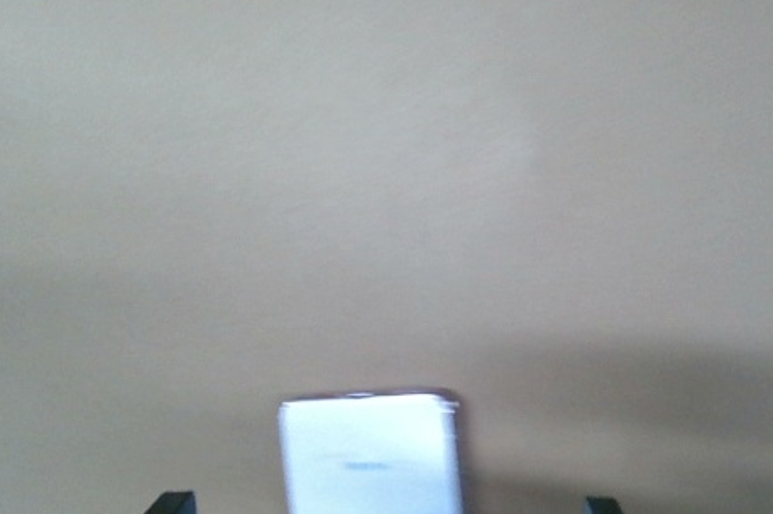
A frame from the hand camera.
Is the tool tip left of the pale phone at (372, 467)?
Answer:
no
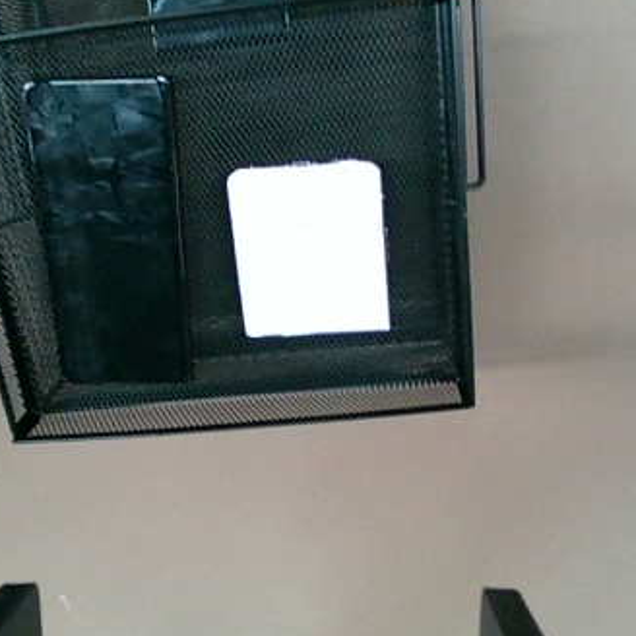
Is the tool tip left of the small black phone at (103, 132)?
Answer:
no
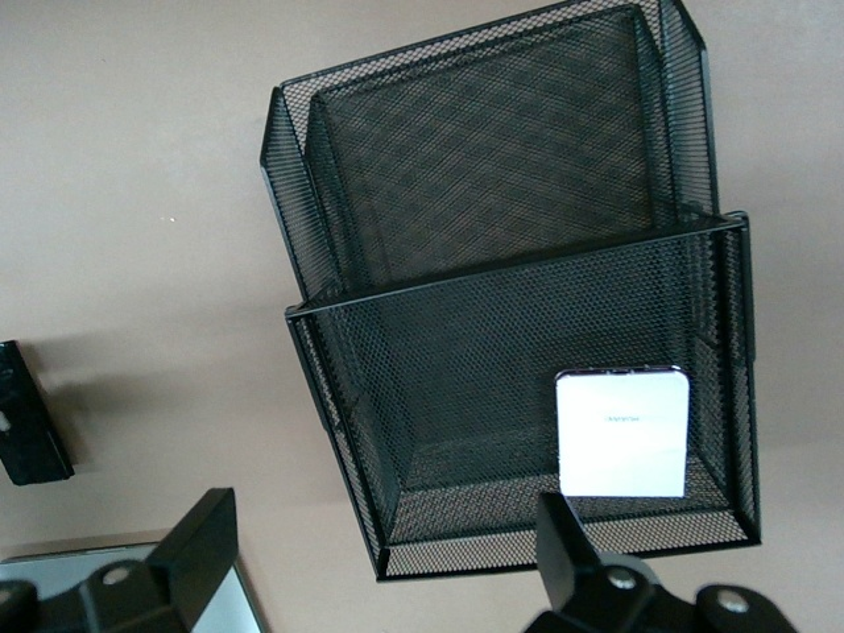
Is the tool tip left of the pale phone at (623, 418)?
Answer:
yes
